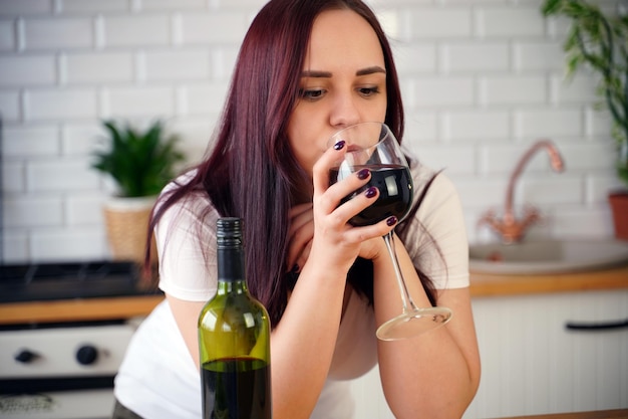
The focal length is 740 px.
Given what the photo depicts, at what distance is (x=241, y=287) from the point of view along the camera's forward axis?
813mm

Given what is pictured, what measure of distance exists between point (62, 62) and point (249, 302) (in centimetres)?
206

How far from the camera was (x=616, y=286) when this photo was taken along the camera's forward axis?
214cm

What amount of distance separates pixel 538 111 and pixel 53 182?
1.79m

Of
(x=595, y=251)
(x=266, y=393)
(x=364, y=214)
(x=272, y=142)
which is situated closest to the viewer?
(x=266, y=393)

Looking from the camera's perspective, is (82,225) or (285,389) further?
(82,225)

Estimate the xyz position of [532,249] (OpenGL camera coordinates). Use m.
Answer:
(0.79, -0.14, -2.66)

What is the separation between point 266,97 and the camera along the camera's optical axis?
129 cm

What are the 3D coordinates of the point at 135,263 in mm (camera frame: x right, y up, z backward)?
(-574, -175, -2377)

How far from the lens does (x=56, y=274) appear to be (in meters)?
2.39

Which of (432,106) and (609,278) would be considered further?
(432,106)

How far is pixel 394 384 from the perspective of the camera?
1293mm

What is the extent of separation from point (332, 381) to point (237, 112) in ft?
1.87

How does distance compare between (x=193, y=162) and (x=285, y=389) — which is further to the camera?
(x=193, y=162)

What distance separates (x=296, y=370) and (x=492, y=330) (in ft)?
3.71

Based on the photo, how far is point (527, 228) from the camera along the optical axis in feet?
8.89

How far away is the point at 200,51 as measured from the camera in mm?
2617

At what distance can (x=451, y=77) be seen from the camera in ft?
8.85

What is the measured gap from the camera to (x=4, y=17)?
2.59 m

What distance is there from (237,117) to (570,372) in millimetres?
1353

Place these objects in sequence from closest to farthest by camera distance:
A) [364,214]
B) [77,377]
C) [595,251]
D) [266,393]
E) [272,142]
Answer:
[266,393] < [364,214] < [272,142] < [77,377] < [595,251]

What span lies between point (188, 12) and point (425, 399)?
5.88ft

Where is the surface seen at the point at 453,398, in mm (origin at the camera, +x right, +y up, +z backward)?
(243, -328, -1280)
